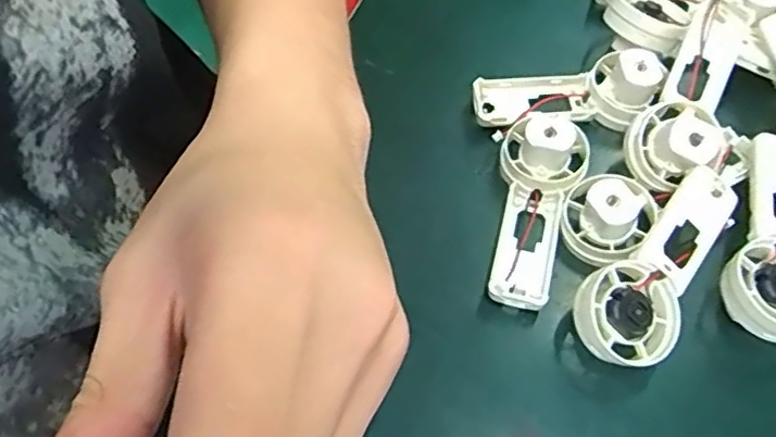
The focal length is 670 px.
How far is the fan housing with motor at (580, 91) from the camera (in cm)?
31.3
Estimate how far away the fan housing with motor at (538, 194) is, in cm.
28.8
